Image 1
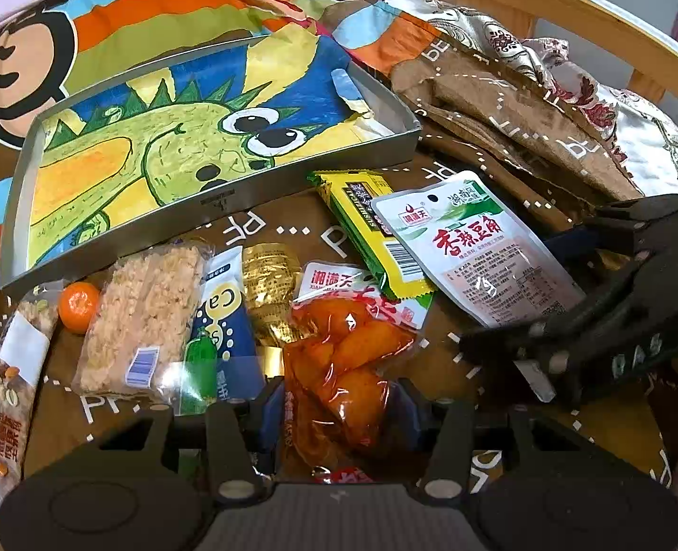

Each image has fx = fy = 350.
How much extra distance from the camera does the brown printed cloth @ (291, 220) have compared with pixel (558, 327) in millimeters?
122
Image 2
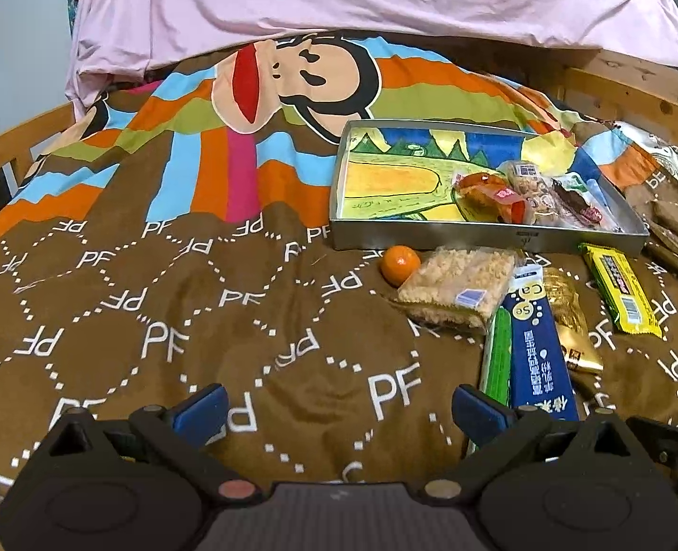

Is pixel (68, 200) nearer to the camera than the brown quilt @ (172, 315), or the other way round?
brown quilt @ (172, 315)
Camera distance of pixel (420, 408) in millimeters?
173
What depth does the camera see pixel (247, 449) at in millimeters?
148
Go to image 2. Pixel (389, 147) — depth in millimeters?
473
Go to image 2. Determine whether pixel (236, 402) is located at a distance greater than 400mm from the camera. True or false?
False.
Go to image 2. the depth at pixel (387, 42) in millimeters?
594
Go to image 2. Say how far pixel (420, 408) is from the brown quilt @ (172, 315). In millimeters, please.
160
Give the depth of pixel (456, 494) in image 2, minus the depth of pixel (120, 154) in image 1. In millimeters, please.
-218
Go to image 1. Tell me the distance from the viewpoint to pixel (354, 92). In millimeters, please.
313
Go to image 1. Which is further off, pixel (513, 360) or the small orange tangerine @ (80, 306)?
small orange tangerine @ (80, 306)
